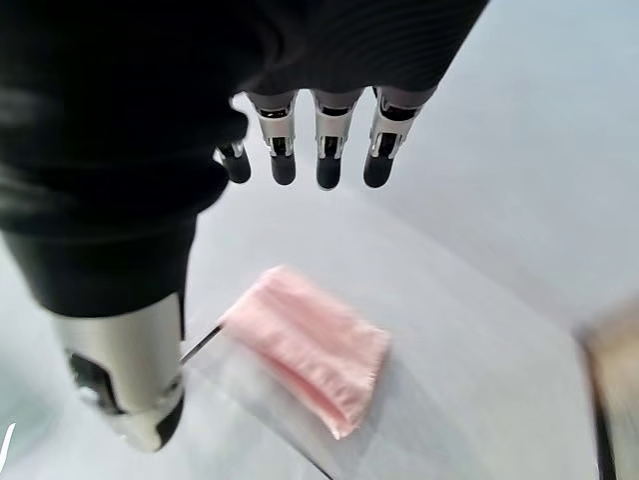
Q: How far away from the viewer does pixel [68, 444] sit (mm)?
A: 505 mm
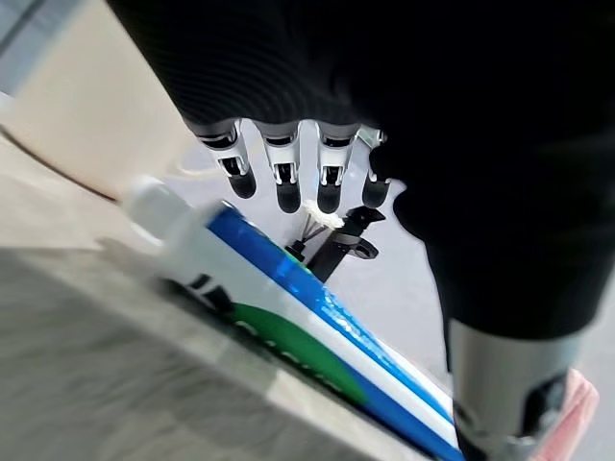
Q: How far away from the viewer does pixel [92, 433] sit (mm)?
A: 63 mm
